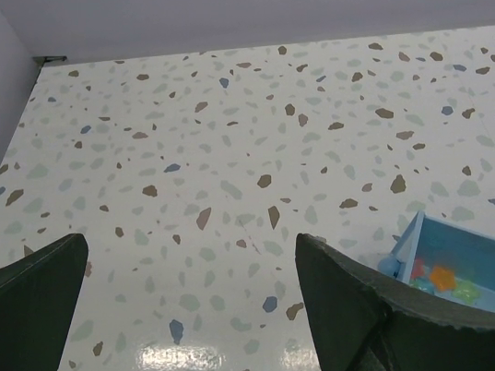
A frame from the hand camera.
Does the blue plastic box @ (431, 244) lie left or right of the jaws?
Right.

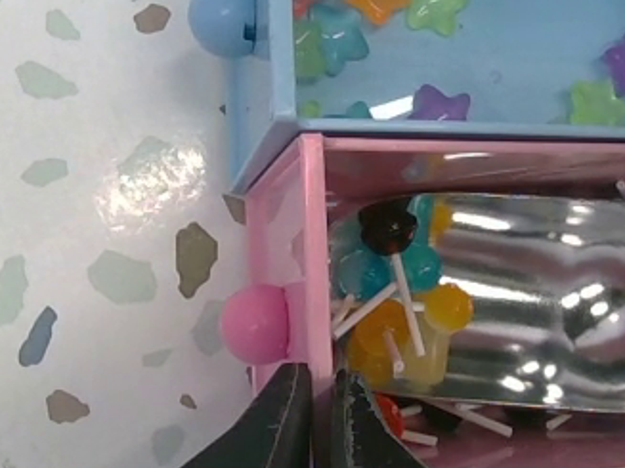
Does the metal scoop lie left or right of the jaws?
Right.

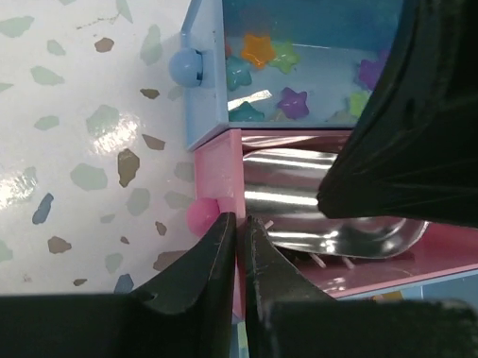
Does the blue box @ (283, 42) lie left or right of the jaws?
Right.

